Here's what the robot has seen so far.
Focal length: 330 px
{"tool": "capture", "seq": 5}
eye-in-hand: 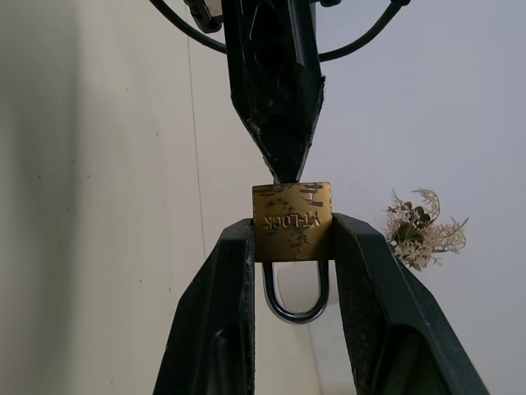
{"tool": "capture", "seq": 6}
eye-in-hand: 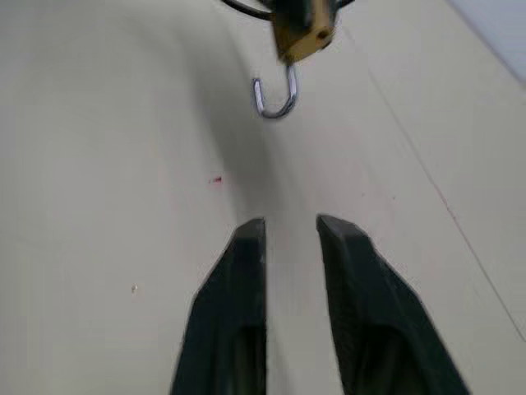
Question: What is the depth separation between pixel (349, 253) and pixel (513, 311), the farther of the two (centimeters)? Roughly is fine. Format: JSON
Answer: {"estimate_cm": 19}

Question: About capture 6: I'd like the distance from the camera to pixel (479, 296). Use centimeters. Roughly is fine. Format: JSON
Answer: {"estimate_cm": 26}

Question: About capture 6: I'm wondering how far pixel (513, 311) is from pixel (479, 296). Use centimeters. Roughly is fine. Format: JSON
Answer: {"estimate_cm": 3}

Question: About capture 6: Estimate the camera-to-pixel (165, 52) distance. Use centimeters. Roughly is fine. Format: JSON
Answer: {"estimate_cm": 30}

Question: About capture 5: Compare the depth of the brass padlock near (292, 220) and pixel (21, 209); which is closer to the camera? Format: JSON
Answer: {"estimate": "brass padlock near (292, 220)"}

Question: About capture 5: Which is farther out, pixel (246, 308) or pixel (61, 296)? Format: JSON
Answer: {"estimate": "pixel (61, 296)"}

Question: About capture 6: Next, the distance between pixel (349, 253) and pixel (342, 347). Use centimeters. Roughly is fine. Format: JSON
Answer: {"estimate_cm": 2}

